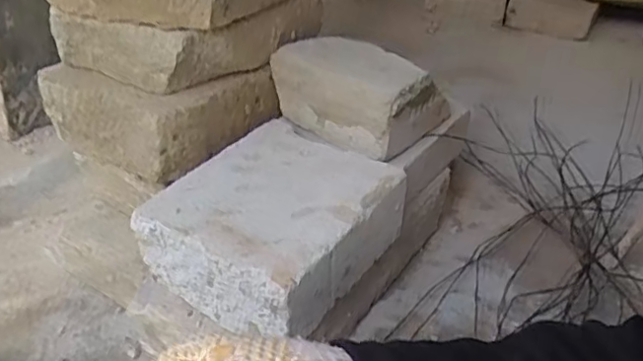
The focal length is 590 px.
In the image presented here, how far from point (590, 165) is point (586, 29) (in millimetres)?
424

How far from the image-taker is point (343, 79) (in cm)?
69.9

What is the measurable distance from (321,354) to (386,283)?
0.553 metres

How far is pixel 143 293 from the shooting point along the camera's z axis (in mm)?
667

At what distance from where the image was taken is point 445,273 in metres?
0.804

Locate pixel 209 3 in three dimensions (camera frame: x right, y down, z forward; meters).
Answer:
(-0.121, -0.191, 0.638)

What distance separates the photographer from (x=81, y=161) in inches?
31.82

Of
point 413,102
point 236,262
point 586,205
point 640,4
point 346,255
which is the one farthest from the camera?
point 640,4

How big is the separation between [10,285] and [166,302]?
0.970ft

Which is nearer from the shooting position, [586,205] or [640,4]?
[586,205]

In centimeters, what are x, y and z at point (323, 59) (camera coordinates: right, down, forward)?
(0.3, -14.9, 72.9)

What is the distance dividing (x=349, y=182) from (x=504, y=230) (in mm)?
301

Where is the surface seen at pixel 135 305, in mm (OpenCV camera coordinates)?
(-209, 140, 666)

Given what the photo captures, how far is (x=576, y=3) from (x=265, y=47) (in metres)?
0.857

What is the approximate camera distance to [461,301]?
764mm

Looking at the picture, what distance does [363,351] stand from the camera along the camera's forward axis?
24.0 cm

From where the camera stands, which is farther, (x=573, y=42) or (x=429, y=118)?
(x=573, y=42)

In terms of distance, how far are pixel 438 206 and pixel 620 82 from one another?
0.706 meters

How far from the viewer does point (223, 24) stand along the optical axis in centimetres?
66.6

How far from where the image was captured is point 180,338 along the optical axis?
621 mm

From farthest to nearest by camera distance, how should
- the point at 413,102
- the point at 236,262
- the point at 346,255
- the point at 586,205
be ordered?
1. the point at 586,205
2. the point at 413,102
3. the point at 346,255
4. the point at 236,262

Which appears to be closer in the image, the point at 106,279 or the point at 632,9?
the point at 106,279

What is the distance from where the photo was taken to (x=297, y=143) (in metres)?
0.717
